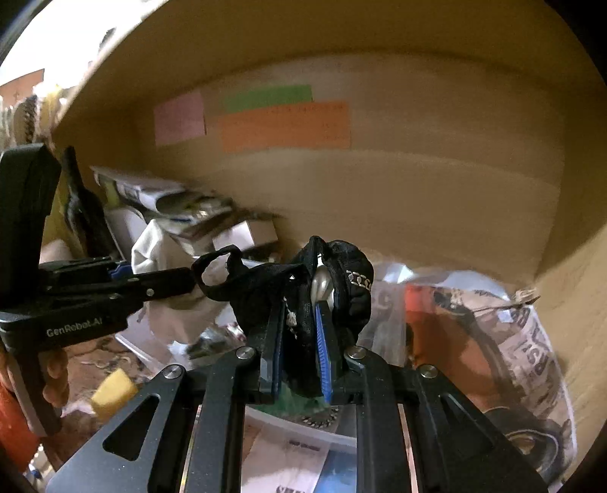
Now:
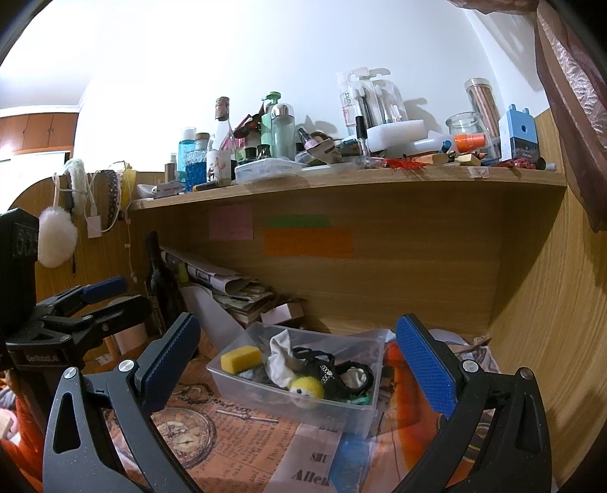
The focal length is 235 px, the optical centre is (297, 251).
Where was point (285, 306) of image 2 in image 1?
[244, 225]
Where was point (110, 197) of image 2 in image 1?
[27, 122]
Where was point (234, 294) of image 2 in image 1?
[173, 214]
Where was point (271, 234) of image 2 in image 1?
[228, 124]
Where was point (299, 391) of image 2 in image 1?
hidden
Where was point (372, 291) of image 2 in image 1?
[382, 202]
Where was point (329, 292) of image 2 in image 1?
[314, 204]
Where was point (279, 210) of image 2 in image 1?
[237, 88]
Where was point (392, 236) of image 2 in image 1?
[416, 117]
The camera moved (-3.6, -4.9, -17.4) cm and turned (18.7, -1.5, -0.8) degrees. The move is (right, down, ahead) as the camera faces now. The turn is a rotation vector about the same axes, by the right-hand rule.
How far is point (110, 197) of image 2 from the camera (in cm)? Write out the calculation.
Same point in image 1: (27, 122)
Lens distortion: too large to triangulate
Depth ≈ 36.9 cm
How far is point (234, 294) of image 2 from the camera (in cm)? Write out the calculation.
Same point in image 1: (173, 214)
Lens distortion: too large to triangulate
Depth ≈ 49.0 cm
